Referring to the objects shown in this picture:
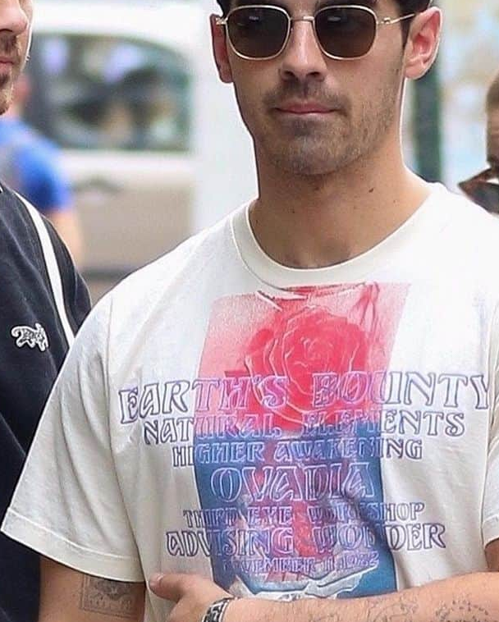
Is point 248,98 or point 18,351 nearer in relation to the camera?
point 248,98

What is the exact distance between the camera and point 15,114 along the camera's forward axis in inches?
957

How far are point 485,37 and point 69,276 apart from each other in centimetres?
882

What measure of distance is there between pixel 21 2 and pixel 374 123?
1.41 metres

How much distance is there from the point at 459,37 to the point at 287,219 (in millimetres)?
10555

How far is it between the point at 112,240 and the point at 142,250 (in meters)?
0.25

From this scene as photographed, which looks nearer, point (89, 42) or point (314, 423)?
point (314, 423)

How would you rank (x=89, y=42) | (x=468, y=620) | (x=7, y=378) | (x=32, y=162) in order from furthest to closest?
(x=89, y=42) → (x=32, y=162) → (x=7, y=378) → (x=468, y=620)

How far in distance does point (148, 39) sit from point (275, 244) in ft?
76.8

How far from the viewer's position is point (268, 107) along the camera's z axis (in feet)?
18.1

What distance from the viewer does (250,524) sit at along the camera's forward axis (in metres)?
5.42

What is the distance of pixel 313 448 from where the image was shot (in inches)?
211

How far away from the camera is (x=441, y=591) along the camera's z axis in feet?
16.9

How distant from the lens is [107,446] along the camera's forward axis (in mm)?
5762

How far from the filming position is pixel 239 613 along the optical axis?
531cm

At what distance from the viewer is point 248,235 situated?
580 centimetres

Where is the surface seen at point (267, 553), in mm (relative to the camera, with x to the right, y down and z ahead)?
(24, 312, 5417)

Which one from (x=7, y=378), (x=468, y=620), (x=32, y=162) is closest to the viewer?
(x=468, y=620)

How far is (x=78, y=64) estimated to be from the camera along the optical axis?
2906cm

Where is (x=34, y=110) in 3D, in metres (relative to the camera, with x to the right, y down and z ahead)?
(-1.49, -1.38, 29.07)

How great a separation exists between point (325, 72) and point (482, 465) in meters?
0.58

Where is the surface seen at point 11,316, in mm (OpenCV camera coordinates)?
(-384, 9, 6815)
